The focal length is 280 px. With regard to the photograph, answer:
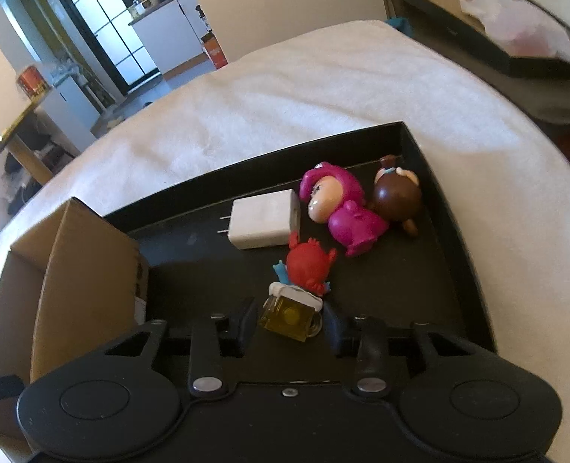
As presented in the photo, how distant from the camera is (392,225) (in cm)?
16.8

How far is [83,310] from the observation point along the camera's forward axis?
0.13 metres

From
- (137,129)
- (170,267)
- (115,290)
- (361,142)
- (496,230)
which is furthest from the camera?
(137,129)

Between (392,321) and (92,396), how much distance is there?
14.0 cm

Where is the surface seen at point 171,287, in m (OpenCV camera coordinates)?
(-0.090, 0.044, 0.203)

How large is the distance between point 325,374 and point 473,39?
45.2cm

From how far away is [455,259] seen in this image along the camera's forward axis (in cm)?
13.0

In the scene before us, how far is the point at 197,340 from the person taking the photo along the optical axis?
0.07 metres

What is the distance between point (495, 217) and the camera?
0.14m

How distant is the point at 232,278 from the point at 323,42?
0.43 metres

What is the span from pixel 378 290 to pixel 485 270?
0.07 metres

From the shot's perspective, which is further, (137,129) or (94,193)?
(137,129)

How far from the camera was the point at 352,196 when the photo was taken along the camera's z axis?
0.525 feet

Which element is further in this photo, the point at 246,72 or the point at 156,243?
the point at 246,72

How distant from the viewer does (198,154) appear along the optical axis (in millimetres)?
315

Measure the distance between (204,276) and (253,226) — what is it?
0.180 feet

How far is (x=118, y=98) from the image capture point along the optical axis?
244.6 centimetres

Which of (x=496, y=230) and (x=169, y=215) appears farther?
(x=169, y=215)

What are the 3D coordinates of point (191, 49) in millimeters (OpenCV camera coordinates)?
(-838, -1628, 1989)

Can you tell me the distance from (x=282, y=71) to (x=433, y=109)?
0.24m

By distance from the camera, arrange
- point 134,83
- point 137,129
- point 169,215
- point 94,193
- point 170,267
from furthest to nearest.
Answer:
point 134,83 > point 137,129 > point 94,193 > point 169,215 > point 170,267

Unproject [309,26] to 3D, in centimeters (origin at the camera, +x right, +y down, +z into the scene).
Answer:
(11.9, -103.3, 111.5)

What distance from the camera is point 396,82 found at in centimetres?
26.3
